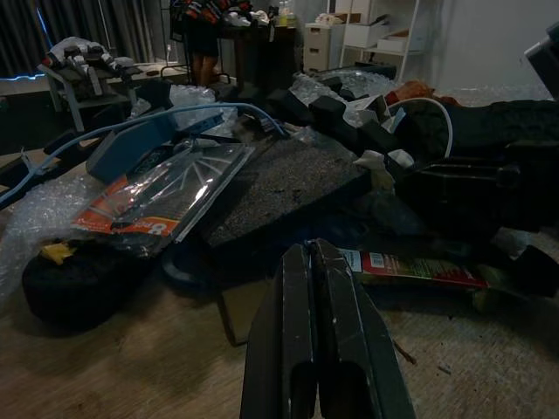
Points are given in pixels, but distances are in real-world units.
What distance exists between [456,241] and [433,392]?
123 mm

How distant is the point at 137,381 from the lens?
207mm

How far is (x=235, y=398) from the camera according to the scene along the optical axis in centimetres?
19.9

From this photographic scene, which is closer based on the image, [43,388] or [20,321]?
[43,388]

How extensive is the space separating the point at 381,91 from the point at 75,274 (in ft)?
1.65

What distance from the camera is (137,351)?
0.736 feet

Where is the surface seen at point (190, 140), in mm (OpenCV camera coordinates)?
(-83, -59, 318)

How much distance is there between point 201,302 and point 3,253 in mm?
136

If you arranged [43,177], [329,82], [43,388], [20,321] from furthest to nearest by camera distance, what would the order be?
[329,82]
[43,177]
[20,321]
[43,388]

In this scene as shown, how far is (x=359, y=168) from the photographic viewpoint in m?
0.29

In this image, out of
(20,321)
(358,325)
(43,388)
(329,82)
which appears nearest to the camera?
(358,325)

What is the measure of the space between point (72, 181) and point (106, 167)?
0.120ft

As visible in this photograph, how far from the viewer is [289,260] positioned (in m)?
0.09

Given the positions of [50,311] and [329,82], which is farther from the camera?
[329,82]

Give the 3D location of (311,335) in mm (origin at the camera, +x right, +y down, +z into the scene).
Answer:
(5, 25, 69)

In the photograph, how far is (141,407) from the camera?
0.19 metres

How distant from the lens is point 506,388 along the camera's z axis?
0.20 meters

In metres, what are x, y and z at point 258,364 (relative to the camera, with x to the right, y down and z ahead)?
(-0.005, 0.030, 0.069)

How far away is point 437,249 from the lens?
0.959ft

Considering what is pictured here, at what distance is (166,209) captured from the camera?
9.87 inches

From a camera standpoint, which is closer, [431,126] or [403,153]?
[403,153]
